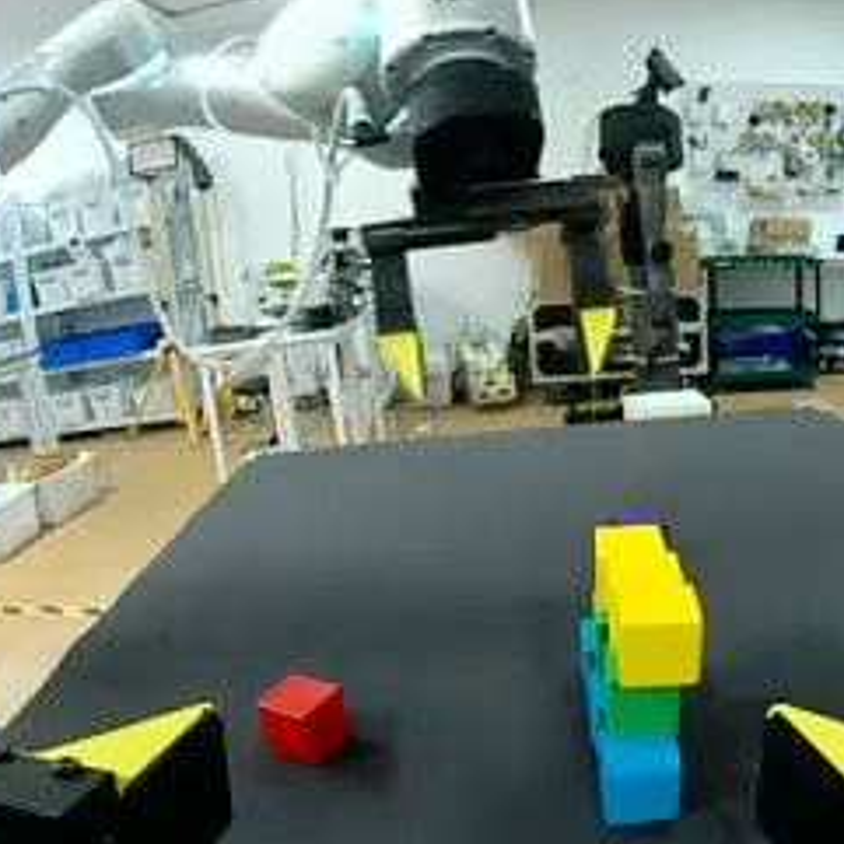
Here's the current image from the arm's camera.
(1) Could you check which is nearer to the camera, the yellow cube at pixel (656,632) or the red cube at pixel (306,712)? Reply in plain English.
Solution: For the yellow cube at pixel (656,632) versus the red cube at pixel (306,712), closer to the camera is the yellow cube.
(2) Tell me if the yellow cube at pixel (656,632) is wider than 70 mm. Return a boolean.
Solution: False
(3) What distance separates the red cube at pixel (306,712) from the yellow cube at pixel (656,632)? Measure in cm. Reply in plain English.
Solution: Taking depth into account, the red cube at pixel (306,712) and the yellow cube at pixel (656,632) are 16.7 cm apart.
